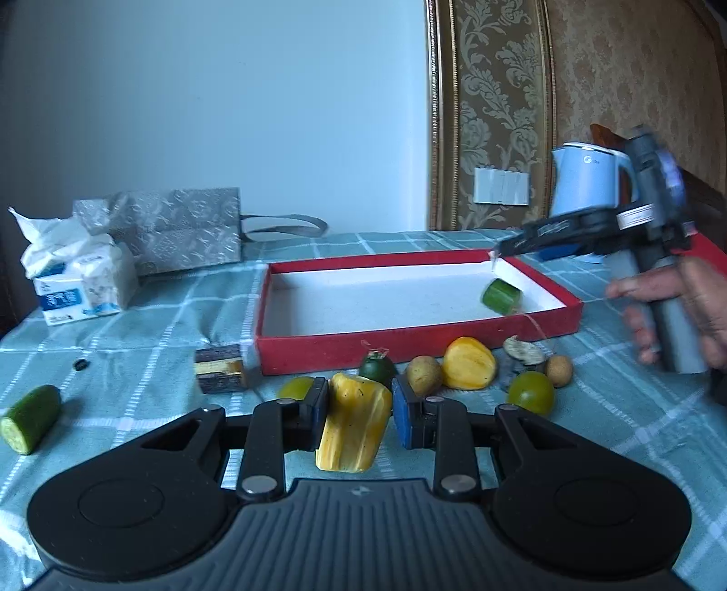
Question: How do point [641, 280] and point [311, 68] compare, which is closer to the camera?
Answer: Point [641, 280].

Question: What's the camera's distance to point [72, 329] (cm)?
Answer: 30.3 cm.

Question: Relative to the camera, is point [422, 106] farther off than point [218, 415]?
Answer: Yes.

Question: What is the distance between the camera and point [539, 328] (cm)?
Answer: 28.9 cm.

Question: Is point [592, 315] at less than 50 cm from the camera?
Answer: Yes.

